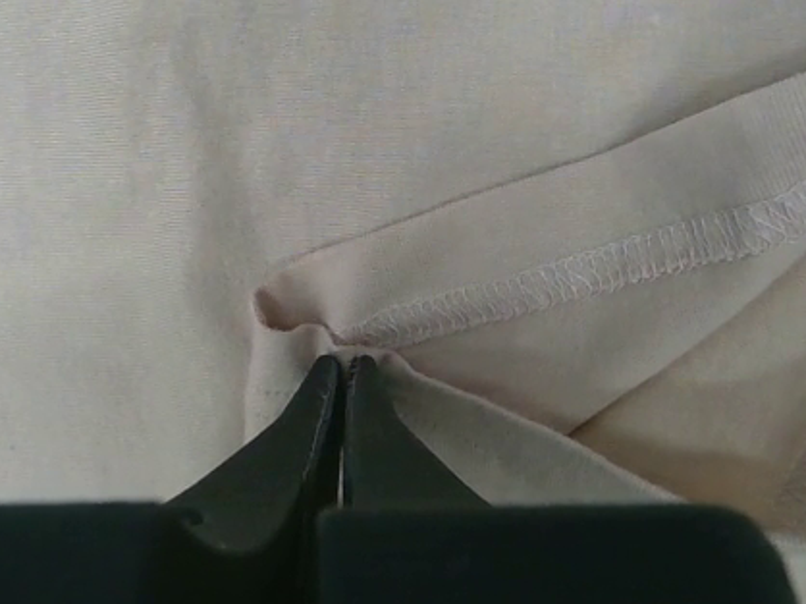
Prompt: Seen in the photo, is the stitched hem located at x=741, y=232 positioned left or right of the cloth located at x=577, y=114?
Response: Right

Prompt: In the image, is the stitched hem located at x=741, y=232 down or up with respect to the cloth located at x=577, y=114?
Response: Down

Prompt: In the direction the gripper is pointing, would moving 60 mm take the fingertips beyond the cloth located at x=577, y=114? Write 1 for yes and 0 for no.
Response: 1

